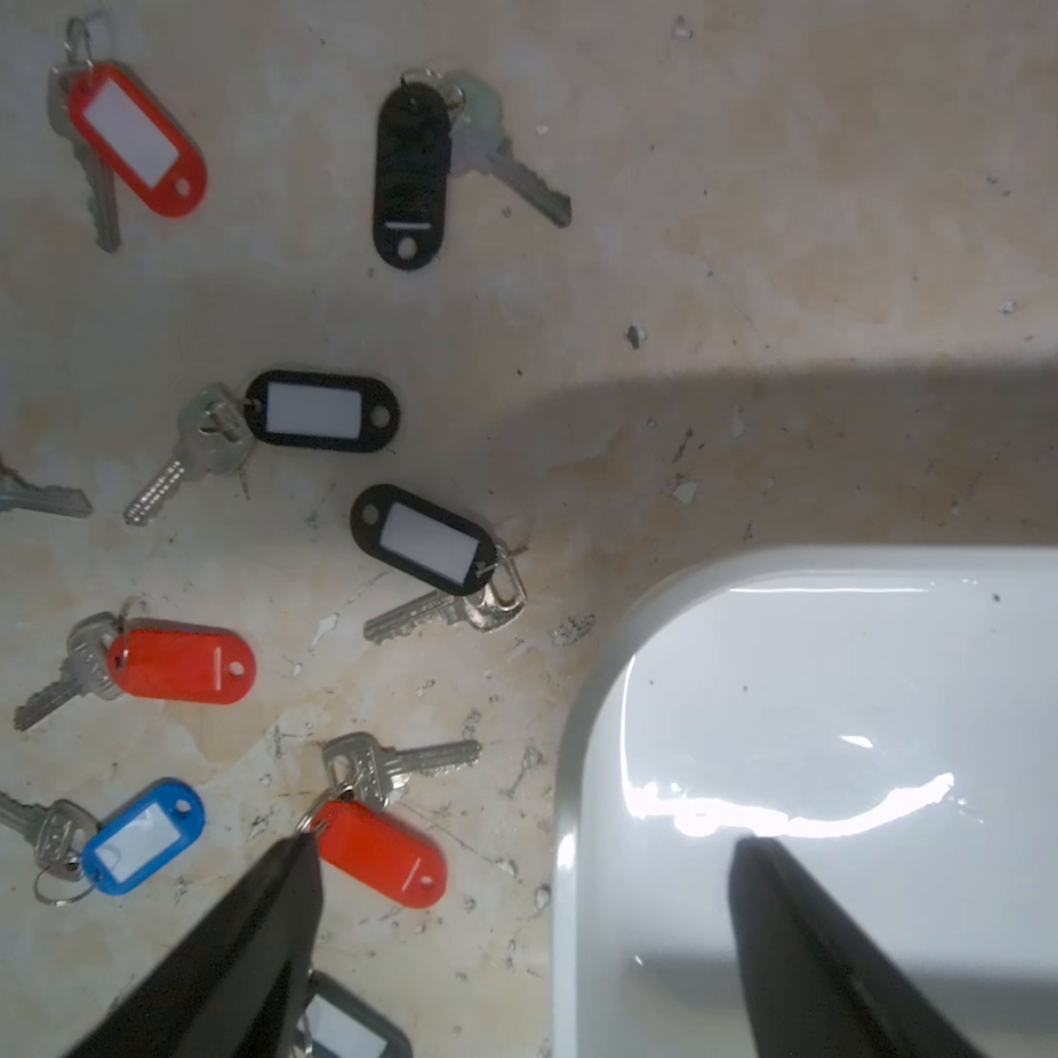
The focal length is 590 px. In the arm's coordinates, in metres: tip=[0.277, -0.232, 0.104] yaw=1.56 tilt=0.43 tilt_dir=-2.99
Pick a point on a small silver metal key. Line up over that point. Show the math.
Small silver metal key: at (212, 446)
Going straight down, the gripper lands at: (565, 684)
Offset right in the picture ≈ -0.114 m
Offset up in the picture ≈ 0.071 m
Picture right, in the arm's axes = (cos(yaw), sin(yaw)) = (cos(1.56), sin(1.56)) = (0.011, 1.000)
Picture up, in the arm's axes = (-sin(yaw), cos(yaw)) = (-1.000, 0.011)
Move = offset right × picture right + offset up × picture up = -0.114 × (0.011, 1.000) + 0.071 × (-1.000, 0.011) = (-0.072, -0.113) m
Target = tip + move = (0.277, -0.232) + (-0.072, -0.113) = (0.205, -0.345) m
Distance to move = √((-0.072)² + (-0.113)²) = 0.134 m
Already lined up (within 0.02 m)? 0.134 ≥ 0.02, so no
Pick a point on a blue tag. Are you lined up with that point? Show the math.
Blue tag: at (147, 835)
Going straight down, the gripper lands at: (565, 684)
Offset right in the picture ≈ -0.141 m
Offset up in the picture ≈ -0.052 m
Picture right, in the arm's axes = (cos(yaw), sin(yaw)) = (cos(1.56), sin(1.56)) = (0.011, 1.000)
Picture up, in the arm's axes = (-sin(yaw), cos(yaw)) = (-1.000, 0.011)
Move = offset right × picture right + offset up × picture up = -0.141 × (0.011, 1.000) + (-0.052) × (-1.000, 0.011) = (0.050, -0.142) m
Target = tip + move = (0.277, -0.232) + (0.050, -0.142) = (0.327, -0.374) m
Distance to move = √(0.050² + (-0.142)²) = 0.151 m
Lined up (within 0.02 m)? 0.151 ≥ 0.02, so no
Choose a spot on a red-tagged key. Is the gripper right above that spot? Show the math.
Red-tagged key: at (118, 115)
Going straight down, the gripper lands at: (565, 684)
Offset right in the picture ≈ -0.140 m
Offset up in the picture ≈ 0.168 m
Picture right, in the arm's axes = (cos(yaw), sin(yaw)) = (cos(1.56), sin(1.56)) = (0.011, 1.000)
Picture up, in the arm's axes = (-sin(yaw), cos(yaw)) = (-1.000, 0.011)
Move = offset right × picture right + offset up × picture up = -0.140 × (0.011, 1.000) + 0.168 × (-1.000, 0.011) = (-0.170, -0.138) m
Target = tip + move = (0.277, -0.232) + (-0.170, -0.138) = (0.107, -0.370) m
Distance to move = √((-0.170)² + (-0.138)²) = 0.219 m
Lined up (within 0.02 m)? 0.219 ≥ 0.02, so no
